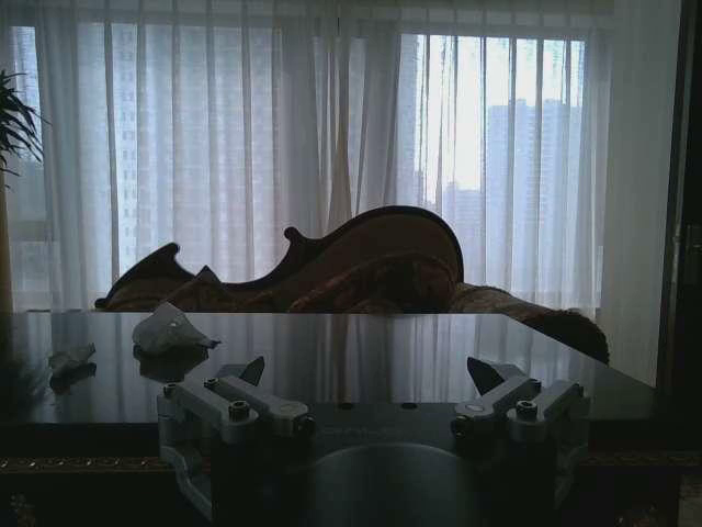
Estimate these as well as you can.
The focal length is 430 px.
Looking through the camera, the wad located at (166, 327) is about 51.2 cm away.
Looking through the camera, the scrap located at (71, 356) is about 45.4 cm away.
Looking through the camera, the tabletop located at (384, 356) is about 50.8 cm away.
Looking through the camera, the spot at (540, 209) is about 266.7 cm away.
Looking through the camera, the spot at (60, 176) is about 248.7 cm away.
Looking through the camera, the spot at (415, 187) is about 262.8 cm away.
